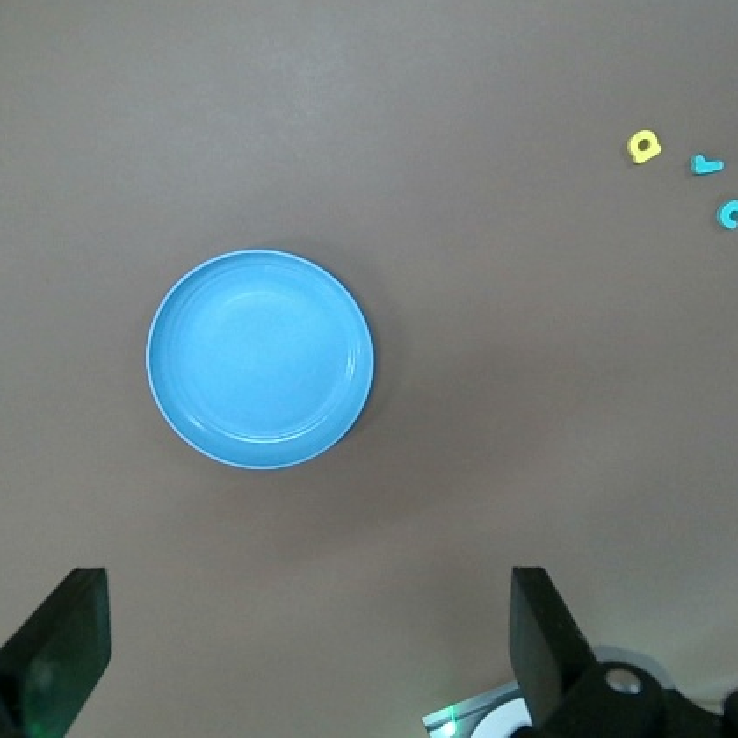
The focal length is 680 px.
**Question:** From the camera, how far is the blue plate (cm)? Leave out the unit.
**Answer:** 61.3

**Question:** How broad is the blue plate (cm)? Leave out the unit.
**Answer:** 20.0

